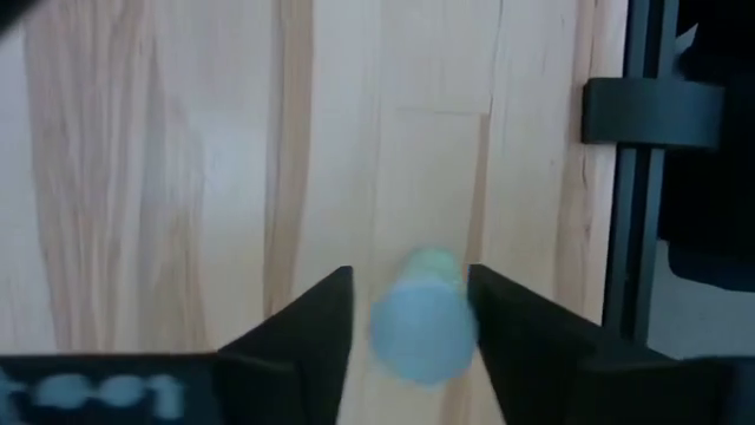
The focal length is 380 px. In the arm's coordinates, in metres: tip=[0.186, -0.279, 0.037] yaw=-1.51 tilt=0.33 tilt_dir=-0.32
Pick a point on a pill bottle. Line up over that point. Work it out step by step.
Pill bottle: pixel (424, 327)
Where the gripper would land: (416, 283)
Offset right in the picture: about -0.002 m
Offset up in the picture: about -0.007 m
Picture right, in the arm's axes = (cos(yaw), sin(yaw)) = (cos(-1.51), sin(-1.51)) = (0.061, -0.998)
Picture up, in the arm's axes = (-sin(yaw), cos(yaw)) = (0.998, 0.061)
Move = offset right * picture right + offset up * picture up = -0.002 * (0.061, -0.998) + (-0.007) * (0.998, 0.061) = (-0.007, 0.002) m
Target = tip + move = (0.186, -0.279) + (-0.007, 0.002) = (0.179, -0.277) m
Length of the move = sqrt((-0.007)^2 + 0.002^2) = 0.007 m
Lined up already (within 0.02 m)? 0.007 < 0.02, so yes
